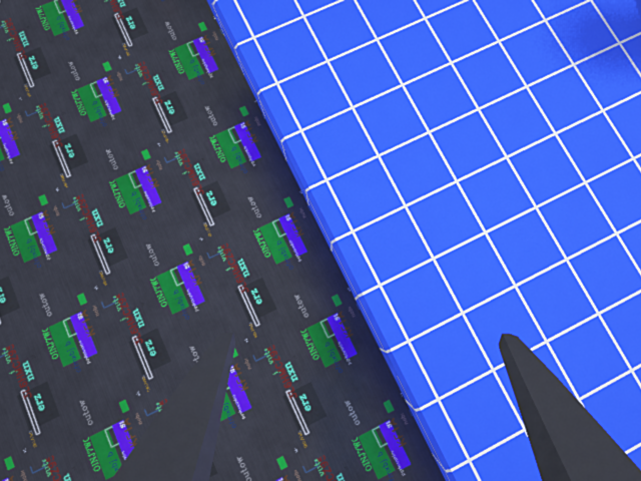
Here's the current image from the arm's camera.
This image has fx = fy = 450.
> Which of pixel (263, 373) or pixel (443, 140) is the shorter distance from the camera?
pixel (443, 140)
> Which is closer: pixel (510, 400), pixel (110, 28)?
pixel (510, 400)
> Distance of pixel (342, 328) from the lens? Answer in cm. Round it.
85
